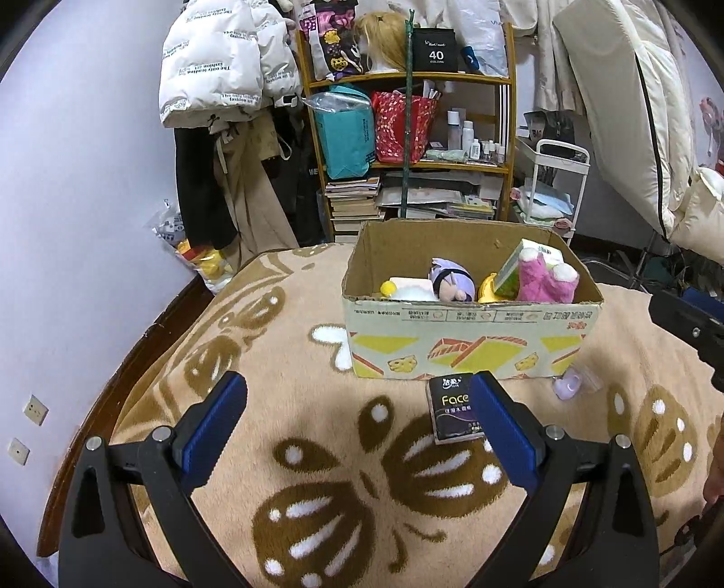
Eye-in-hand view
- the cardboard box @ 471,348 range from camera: 231 mm.
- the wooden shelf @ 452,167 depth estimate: 840 mm.
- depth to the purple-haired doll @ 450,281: 288 mm.
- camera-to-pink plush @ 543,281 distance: 198 mm.
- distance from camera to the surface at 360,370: 275 mm.
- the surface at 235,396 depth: 96 mm.
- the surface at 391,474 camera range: 208 mm.
